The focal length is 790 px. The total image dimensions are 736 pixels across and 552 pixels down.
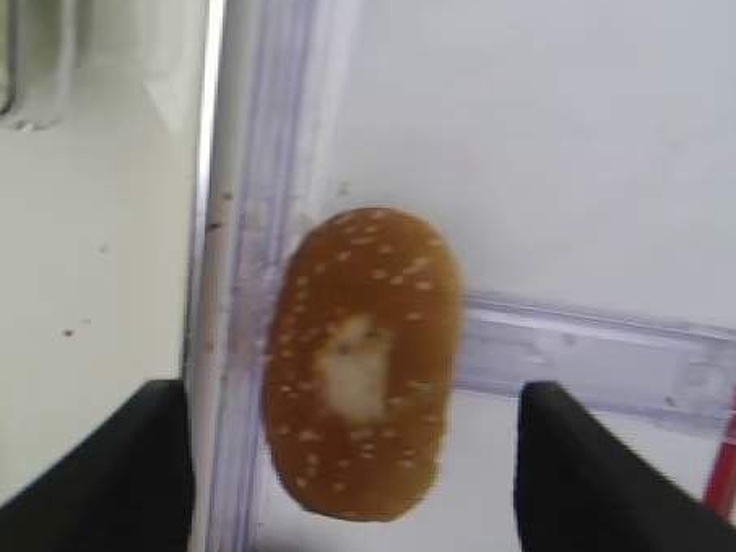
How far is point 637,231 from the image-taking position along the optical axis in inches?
9.82

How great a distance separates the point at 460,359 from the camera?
0.888 ft

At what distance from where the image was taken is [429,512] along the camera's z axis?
294mm

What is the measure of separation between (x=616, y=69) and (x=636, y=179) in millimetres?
35

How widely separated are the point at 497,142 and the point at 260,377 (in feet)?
0.376

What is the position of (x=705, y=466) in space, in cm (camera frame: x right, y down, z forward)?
(11.5, 6.5, 27.9)

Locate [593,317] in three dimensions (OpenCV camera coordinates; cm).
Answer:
(7.3, 1.3, 26.1)

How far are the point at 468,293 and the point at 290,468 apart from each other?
0.085 metres

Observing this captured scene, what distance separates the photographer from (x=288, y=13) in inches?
9.13

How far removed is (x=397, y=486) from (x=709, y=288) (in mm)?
125

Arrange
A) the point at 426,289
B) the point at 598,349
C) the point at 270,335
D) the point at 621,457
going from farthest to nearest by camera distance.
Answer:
the point at 598,349 > the point at 270,335 > the point at 426,289 > the point at 621,457

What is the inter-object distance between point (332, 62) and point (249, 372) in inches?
4.37

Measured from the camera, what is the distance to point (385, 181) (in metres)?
0.250

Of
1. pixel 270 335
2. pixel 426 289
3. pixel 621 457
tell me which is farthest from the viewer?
pixel 270 335

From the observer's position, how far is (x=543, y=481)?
8.9 cm

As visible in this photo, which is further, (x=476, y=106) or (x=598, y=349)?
(x=598, y=349)

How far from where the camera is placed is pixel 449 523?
0.295 m

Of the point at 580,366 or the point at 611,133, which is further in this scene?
the point at 580,366

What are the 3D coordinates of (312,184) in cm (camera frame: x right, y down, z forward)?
(-1.8, -2.9, 25.2)

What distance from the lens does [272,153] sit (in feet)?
0.817

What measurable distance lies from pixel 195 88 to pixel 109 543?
0.187m

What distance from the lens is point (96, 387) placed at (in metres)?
0.284
